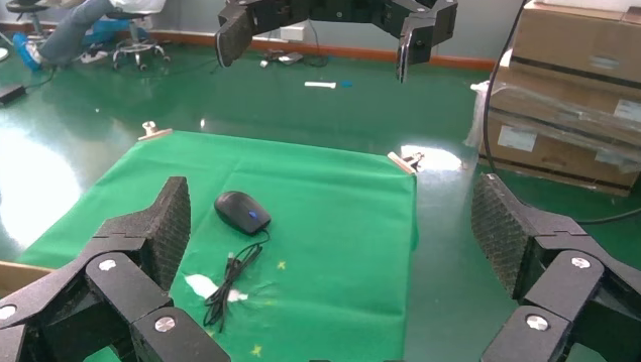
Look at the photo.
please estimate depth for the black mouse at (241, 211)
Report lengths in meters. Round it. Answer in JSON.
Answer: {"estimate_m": 0.7}
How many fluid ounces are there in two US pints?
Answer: 32 fluid ounces
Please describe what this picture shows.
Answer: The picture shows black robotic gripper fingers around a green cloth on which a wired black mouse lies, with cardboard boxes and part of a seated person in the background.
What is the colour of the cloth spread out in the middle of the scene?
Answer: The cloth is green.
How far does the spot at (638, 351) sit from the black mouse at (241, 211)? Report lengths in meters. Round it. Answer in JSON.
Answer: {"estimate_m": 0.6}
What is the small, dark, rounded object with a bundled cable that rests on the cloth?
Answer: A computer mouse
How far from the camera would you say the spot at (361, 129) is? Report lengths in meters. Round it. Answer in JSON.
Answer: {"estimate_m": 2.4}
